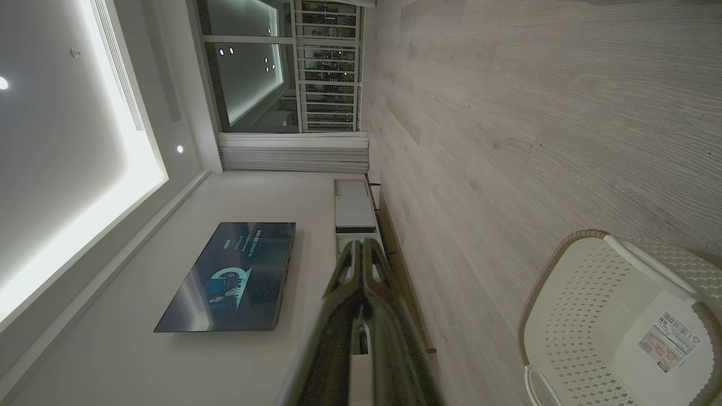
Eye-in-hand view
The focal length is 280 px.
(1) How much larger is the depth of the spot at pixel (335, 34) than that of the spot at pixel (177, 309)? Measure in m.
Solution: Around 2.01 meters
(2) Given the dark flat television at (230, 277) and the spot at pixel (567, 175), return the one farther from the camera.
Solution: The dark flat television at (230, 277)
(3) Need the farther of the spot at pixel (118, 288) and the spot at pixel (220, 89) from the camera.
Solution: The spot at pixel (220, 89)
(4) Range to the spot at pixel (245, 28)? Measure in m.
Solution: Around 3.99 meters
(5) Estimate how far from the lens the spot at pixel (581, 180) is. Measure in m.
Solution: Around 0.57 meters
